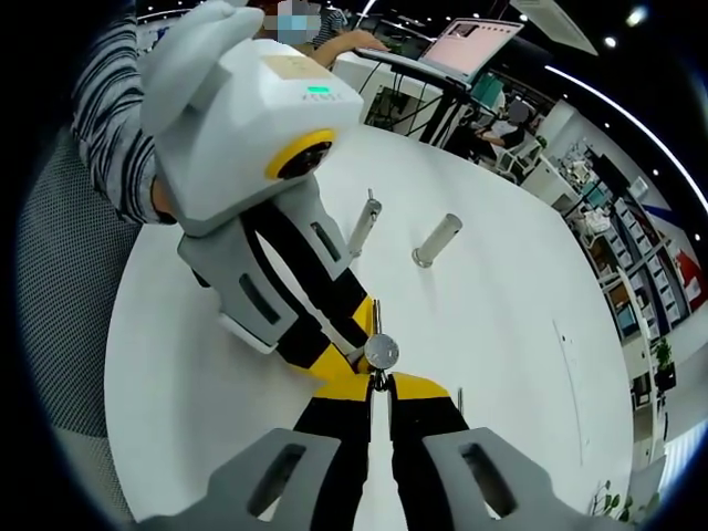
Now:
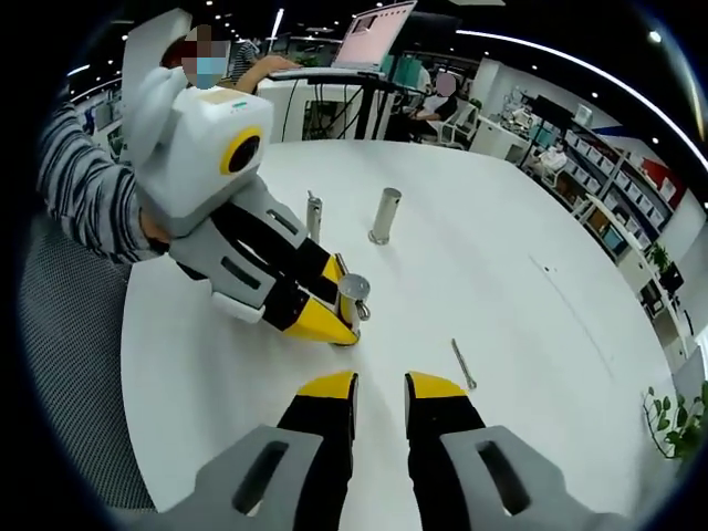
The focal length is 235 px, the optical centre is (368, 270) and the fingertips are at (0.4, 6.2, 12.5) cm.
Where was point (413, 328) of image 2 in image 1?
[429, 366]
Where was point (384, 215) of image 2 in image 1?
[437, 239]
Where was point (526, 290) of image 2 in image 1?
[539, 355]
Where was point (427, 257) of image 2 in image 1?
[464, 295]
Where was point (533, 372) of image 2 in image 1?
[518, 437]
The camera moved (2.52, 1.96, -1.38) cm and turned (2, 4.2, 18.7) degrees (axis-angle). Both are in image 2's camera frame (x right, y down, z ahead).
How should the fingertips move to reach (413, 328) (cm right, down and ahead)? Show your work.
In image 1: (429, 366)
Lens distortion: too large to triangulate
Estimated depth: about 20.5 cm
Right of the camera: about 4.0 cm
Down from the camera: about 5.2 cm
Offset = (right, down, depth) - fingertips = (4.0, 5.2, 20.5) - (0.4, 6.2, 12.5) = (3.6, -1.0, 8.0) cm
Is that point where the fingertips would close? no
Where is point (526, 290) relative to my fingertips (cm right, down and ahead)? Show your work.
In image 1: (539, 355)
Lens distortion: too large to triangulate
Estimated depth: about 27.4 cm
Right of the camera: about 22.0 cm
Down from the camera: about 2.7 cm
Offset = (right, down, depth) - fingertips = (22.0, 2.7, 27.4) - (0.4, 6.2, 12.5) = (21.6, -3.5, 14.9) cm
Is that point where the fingertips would close? no
